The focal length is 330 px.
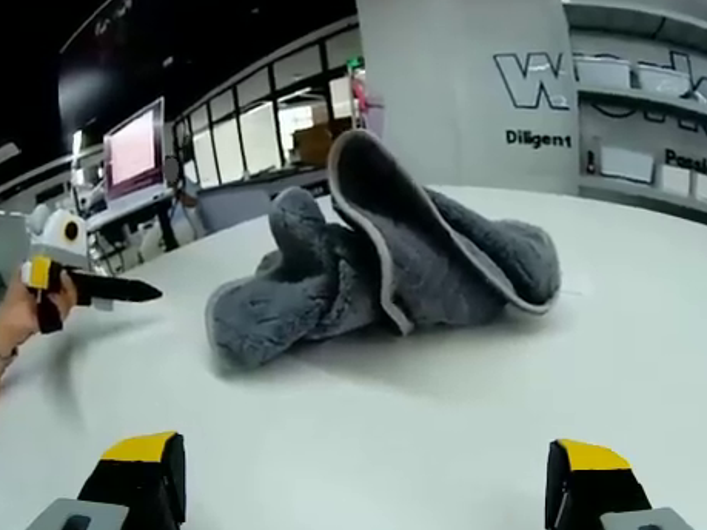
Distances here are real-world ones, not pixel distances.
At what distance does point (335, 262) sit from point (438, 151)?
8.291 feet

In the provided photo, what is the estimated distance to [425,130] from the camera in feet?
8.014

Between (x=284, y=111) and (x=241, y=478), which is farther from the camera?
(x=284, y=111)

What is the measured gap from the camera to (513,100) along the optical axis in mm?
1998

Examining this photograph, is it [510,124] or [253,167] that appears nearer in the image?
[510,124]

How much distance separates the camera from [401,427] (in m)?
0.165

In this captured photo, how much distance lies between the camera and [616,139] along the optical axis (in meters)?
1.584

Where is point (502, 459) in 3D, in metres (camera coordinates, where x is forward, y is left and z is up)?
(0.131, -0.076, -0.097)

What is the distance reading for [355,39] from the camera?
3.023m

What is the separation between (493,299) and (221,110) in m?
5.697

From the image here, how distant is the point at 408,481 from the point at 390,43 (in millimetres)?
2911

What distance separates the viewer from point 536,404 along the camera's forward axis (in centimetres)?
16.0

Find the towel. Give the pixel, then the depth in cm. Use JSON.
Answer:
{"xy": [388, 271], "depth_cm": 18.8}

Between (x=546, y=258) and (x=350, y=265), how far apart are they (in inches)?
6.26

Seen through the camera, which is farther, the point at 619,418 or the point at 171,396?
the point at 171,396

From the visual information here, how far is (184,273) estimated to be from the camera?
48.5 cm

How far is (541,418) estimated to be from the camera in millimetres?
149

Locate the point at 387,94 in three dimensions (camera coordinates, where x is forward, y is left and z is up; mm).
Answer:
(2455, -275, 1430)

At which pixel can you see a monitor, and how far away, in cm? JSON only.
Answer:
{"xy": [134, 148], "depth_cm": 70.3}
